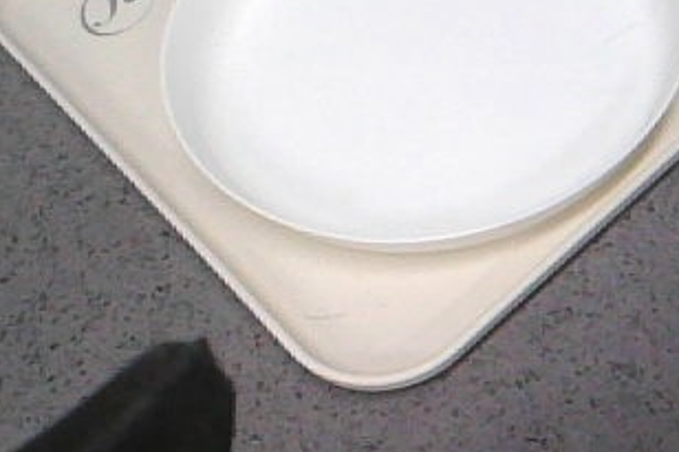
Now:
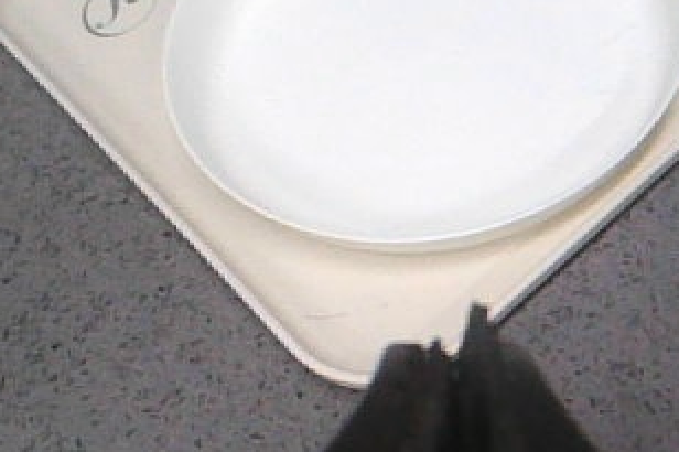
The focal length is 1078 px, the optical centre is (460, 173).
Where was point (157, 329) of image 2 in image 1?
[155, 330]
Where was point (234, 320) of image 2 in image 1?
[233, 321]
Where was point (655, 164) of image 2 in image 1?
[656, 163]
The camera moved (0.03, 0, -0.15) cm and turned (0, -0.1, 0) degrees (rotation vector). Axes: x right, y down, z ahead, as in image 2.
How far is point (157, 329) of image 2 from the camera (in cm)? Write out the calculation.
Same point in image 1: (155, 330)
Lens distortion: small
Corrected for the turn = (155, 330) rotated by (0, 0.1, 0) degrees = (157, 330)
Parallax in y = 330 − 329 = 1 px, too small to triangulate
Estimated depth ≈ 33.8 cm
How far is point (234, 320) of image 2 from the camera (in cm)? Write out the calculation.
Same point in image 1: (233, 321)
Lens distortion: small
Corrected for the turn = (233, 321) rotated by (0, 0.1, 0) degrees = (235, 321)
Parallax in x = 235 − 234 = 1 px, too small to triangulate
Estimated depth ≈ 33.7 cm
